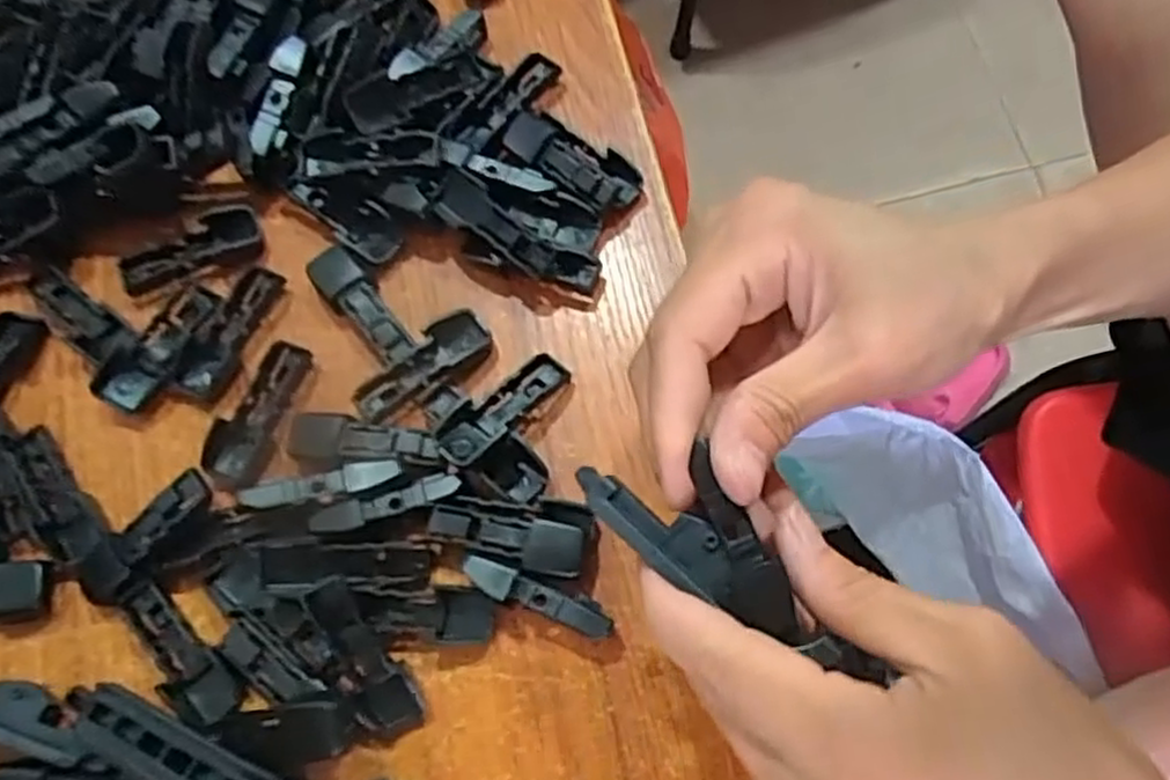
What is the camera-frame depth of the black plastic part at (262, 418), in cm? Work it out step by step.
Opposite edges: (291, 343), (218, 489)
Physical span across the line of sight ≈ 5.6 cm
Span in pixels = √((291 - 218)² + (489 - 343)²) = 163 px
Focal length ≈ 850 px
Distance from the camera = focal length · physical span / span in pixels = 850 · 5.6 / 163 = 29.2 cm
